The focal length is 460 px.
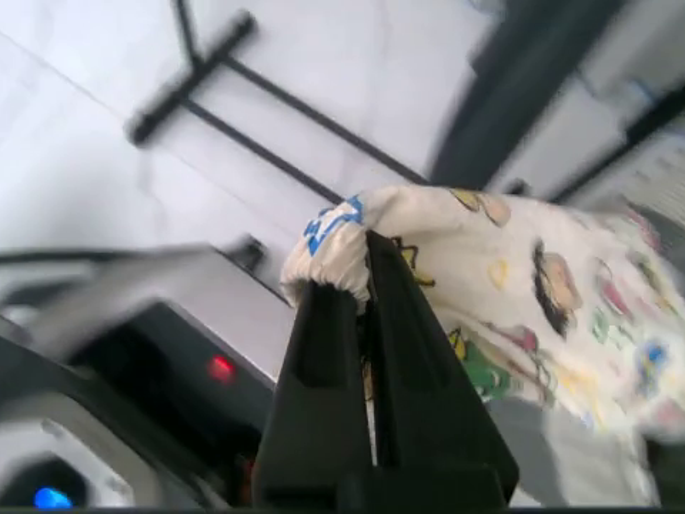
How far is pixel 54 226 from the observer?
84.7 cm

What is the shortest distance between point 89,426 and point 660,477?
765 millimetres

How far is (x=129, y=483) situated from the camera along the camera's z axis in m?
0.299

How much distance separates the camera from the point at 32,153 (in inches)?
34.80

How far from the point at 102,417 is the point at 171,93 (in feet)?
2.585

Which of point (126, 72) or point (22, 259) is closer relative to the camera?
point (22, 259)

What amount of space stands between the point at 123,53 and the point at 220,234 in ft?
1.593

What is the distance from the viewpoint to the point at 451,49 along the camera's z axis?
1131 millimetres

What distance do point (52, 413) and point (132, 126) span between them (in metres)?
0.779

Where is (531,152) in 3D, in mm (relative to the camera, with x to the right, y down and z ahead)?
(427, -238, 1065)

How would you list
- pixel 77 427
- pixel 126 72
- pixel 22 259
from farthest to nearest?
pixel 126 72 → pixel 22 259 → pixel 77 427

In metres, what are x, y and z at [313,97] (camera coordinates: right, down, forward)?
(-0.066, -0.357, 1.030)

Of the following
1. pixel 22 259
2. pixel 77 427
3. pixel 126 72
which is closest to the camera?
pixel 77 427

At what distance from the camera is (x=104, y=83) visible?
0.957 m

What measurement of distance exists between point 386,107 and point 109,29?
65.1 cm

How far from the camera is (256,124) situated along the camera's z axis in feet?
3.225

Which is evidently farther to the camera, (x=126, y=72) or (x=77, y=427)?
(x=126, y=72)

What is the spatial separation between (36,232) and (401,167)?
744mm

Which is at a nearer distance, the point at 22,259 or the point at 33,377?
the point at 33,377

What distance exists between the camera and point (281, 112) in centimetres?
100.3

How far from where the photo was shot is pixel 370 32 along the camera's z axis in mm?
1113

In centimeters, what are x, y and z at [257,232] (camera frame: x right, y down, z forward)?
(-16.9, -5.0, 90.8)

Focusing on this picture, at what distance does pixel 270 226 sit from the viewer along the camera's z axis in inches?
36.08
